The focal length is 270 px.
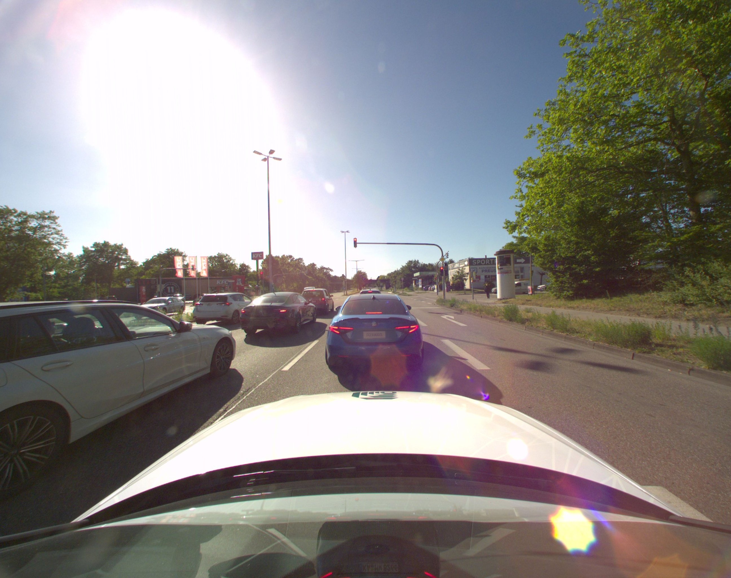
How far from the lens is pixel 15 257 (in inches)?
747

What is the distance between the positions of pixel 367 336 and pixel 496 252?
21195mm

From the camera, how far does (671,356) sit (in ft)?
17.0

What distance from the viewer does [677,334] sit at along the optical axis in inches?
244

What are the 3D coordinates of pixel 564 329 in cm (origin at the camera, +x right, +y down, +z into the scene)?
(583, 125, 821)

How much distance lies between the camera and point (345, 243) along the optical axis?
203ft

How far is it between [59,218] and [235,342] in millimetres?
29116

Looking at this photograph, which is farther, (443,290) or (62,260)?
(443,290)

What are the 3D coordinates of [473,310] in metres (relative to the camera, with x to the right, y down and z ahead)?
(5.85, 1.28, 15.54)

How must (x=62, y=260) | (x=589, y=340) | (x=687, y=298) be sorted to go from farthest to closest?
(x=62, y=260)
(x=687, y=298)
(x=589, y=340)

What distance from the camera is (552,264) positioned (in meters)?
16.0

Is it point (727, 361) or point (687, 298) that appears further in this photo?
point (687, 298)

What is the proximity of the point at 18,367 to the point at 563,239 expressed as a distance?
17877 mm

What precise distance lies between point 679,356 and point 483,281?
173 ft

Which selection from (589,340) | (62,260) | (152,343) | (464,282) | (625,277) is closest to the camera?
(152,343)

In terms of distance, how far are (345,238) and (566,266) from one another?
50.7 metres

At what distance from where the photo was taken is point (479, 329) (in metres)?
9.87

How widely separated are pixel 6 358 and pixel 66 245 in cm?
3001

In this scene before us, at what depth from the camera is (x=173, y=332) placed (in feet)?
12.4

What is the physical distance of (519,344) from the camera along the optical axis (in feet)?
23.9

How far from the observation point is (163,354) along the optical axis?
354 centimetres

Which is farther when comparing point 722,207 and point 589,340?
point 722,207

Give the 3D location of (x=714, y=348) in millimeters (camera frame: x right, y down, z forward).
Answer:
(5674, 1000, 4515)
